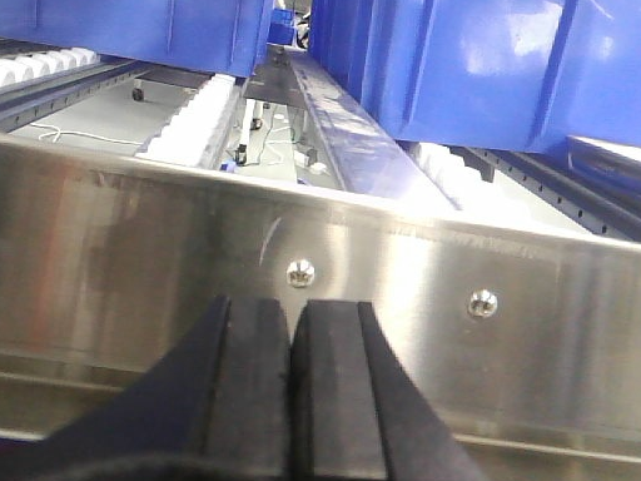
> Is the surface at (344, 152) nearer the camera than the surface at (82, 256) is? Reply YES or NO.
NO
> How long would a straight line from the steel rail located at (83, 251) to the surface at (391, 365) be?
11.0 centimetres
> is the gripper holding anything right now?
No, nothing visible
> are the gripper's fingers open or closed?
Closed, or nearly so
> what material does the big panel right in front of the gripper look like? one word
Metal
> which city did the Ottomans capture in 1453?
The Ottomans captured Constantinople in 1453.
> Is the camera more than 30 centimetres away from the surface at (1, 39)? Reply YES or NO.
YES
> Is it the steel rail located at (83, 251) or the surface at (92, 362) that's closer to the camera?
the steel rail located at (83, 251)
